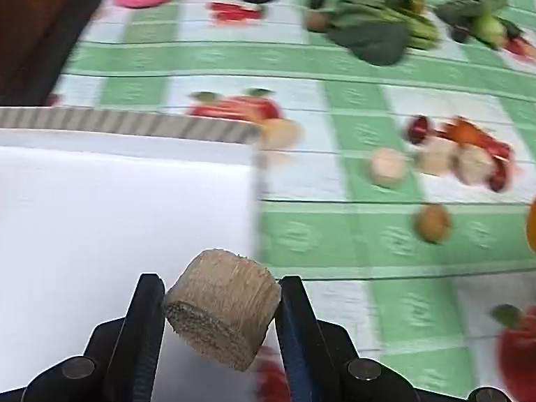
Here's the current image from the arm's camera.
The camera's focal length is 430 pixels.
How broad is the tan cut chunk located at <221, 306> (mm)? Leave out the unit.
26
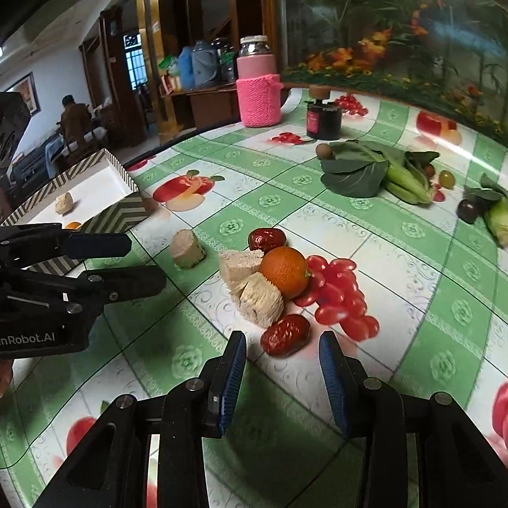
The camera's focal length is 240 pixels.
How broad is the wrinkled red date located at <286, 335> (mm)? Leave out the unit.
19
